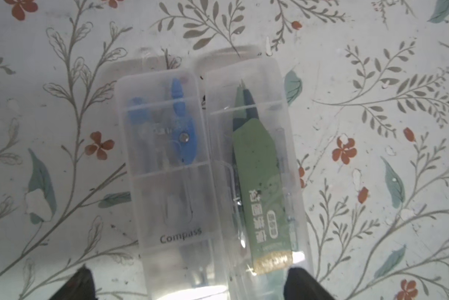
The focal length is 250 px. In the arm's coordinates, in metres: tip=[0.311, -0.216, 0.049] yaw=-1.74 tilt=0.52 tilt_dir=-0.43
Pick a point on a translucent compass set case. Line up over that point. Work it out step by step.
Translucent compass set case: at (218, 207)
Where the gripper would land: (189, 250)
Offset right in the image: about 0.015 m
Offset up in the image: about 0.019 m
Image right, in the arm's axes = (cos(yaw), sin(yaw)) = (cos(-1.74), sin(-1.74)) = (-0.168, -0.986)
Image up, in the arm's axes = (-sin(yaw), cos(yaw)) = (0.986, -0.168)
Move = offset right * image right + offset up * image up = 0.015 * (-0.168, -0.986) + 0.019 * (0.986, -0.168) = (0.016, -0.018) m
Goal = tip + move = (0.311, -0.216) + (0.016, -0.018) = (0.327, -0.234) m
Length of the move = sqrt(0.016^2 + (-0.018)^2) = 0.024 m
Lined up before moving (within 0.02 m)? 0.024 >= 0.02, so no
